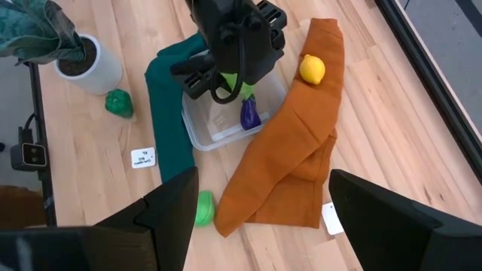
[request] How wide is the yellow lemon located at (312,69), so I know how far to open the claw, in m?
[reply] About 0.046 meters
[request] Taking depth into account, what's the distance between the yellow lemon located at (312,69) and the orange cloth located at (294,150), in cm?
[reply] About 15.5 centimeters
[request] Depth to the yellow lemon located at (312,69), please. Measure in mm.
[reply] About 431 millimeters
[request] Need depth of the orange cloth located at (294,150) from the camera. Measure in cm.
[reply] About 38.7 centimeters
